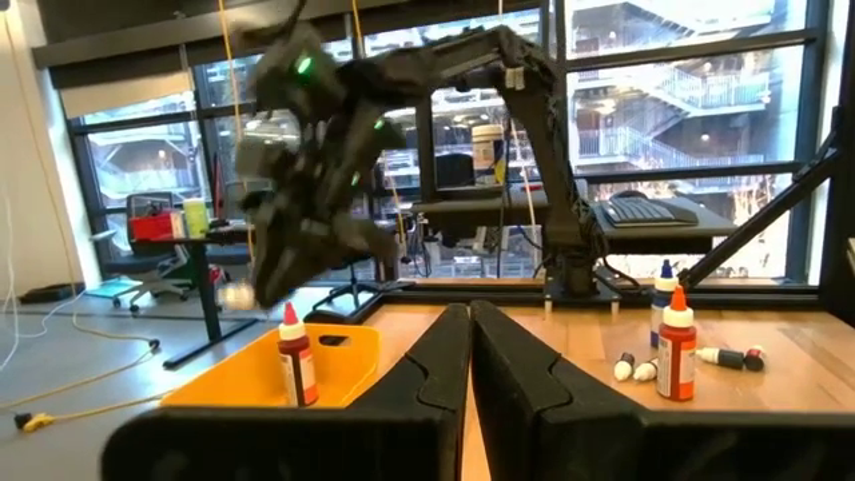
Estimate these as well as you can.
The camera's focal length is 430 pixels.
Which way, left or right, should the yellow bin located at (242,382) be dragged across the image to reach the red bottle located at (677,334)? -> Right.
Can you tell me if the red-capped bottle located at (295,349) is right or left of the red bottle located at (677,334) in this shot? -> Left.
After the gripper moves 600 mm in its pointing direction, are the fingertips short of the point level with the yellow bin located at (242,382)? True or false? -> False.
